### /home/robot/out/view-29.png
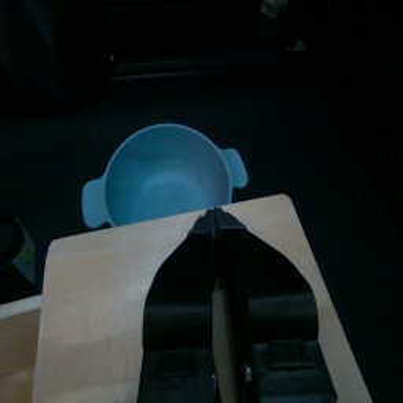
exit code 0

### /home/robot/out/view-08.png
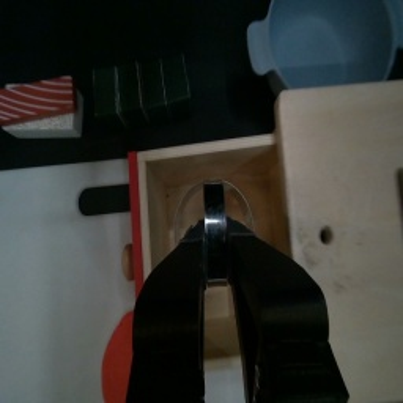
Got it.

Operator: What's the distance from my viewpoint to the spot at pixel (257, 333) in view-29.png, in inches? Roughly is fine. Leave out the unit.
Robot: 3
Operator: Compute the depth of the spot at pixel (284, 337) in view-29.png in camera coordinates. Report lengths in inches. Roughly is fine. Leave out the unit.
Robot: 3
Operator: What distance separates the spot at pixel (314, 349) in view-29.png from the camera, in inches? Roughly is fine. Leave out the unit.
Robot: 3
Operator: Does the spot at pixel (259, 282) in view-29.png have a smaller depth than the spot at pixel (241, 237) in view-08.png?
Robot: yes
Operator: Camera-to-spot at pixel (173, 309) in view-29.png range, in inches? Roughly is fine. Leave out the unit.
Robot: 3
